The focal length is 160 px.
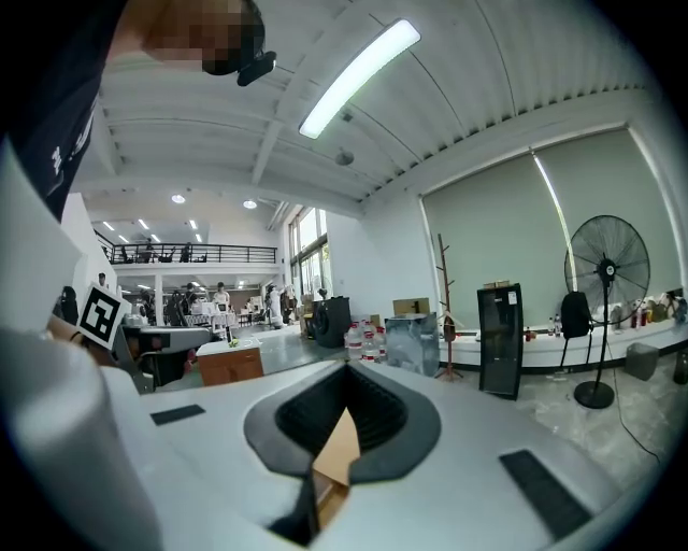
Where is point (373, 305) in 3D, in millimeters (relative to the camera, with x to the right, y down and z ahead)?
(521, 490, 3014)

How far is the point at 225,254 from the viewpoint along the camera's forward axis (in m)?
5.886

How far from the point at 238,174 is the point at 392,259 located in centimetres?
266.5

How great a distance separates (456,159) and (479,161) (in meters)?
0.331

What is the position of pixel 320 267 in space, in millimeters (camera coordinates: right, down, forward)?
(-795, -371, 5084)

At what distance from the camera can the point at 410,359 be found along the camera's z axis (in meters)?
1.796

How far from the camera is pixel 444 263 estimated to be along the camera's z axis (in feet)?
5.506

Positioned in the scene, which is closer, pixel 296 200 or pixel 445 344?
pixel 445 344

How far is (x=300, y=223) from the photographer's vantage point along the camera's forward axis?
20.413 feet

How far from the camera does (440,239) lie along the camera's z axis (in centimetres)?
172.2

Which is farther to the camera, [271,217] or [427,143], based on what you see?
[271,217]

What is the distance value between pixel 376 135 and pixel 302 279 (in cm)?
532.2

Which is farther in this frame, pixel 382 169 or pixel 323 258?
pixel 323 258

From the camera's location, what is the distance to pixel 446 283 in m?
1.652

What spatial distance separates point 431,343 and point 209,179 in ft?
11.570

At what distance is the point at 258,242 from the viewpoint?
6.702m

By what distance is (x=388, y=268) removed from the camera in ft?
8.989
